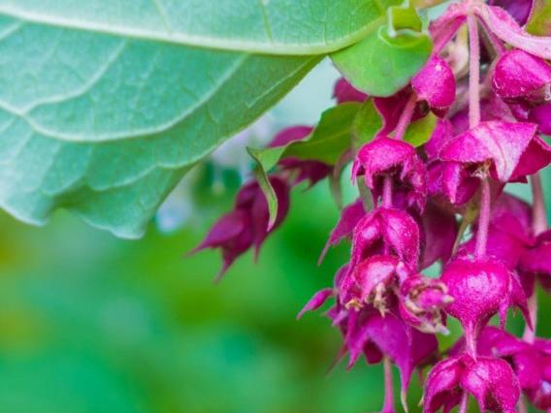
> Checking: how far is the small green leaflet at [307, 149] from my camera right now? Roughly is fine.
13 inches
